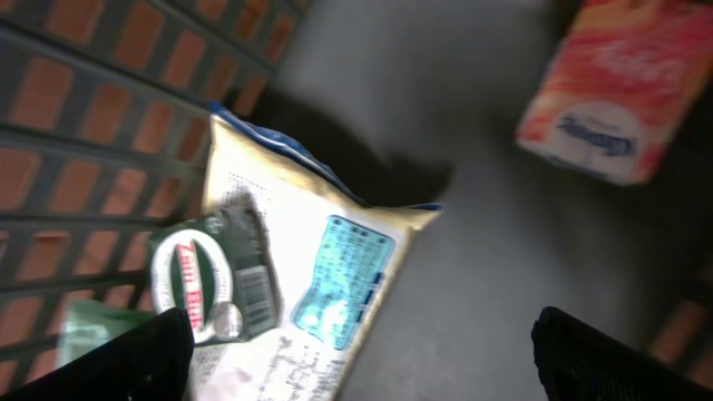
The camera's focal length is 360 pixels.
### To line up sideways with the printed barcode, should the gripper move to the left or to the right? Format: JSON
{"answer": "left"}

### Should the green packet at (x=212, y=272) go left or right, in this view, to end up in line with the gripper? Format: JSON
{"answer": "right"}

